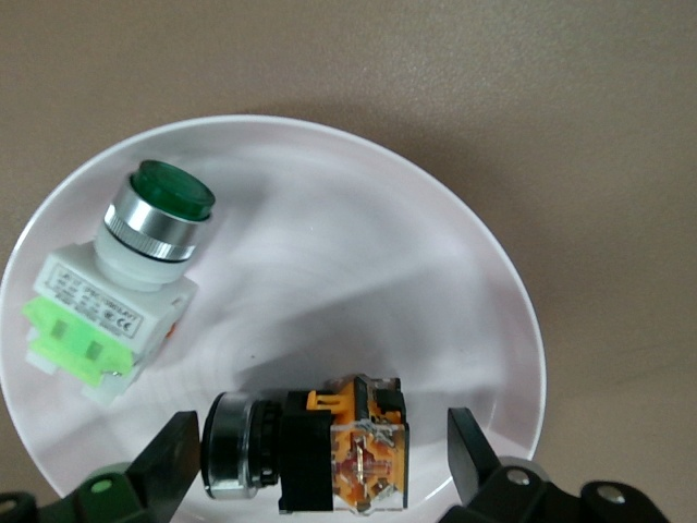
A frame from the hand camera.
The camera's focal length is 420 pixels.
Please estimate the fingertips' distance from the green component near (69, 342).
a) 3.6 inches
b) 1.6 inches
a
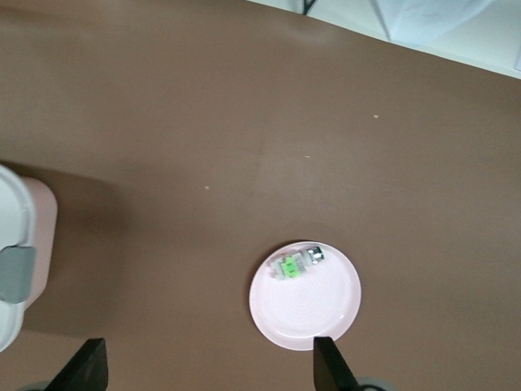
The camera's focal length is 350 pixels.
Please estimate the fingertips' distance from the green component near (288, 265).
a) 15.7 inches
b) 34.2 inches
a
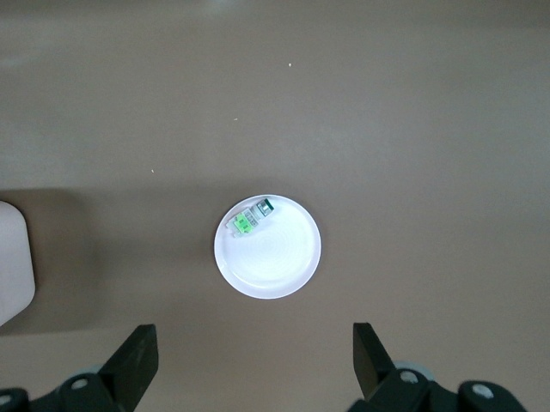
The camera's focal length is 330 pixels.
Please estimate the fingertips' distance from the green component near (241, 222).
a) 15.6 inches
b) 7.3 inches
a
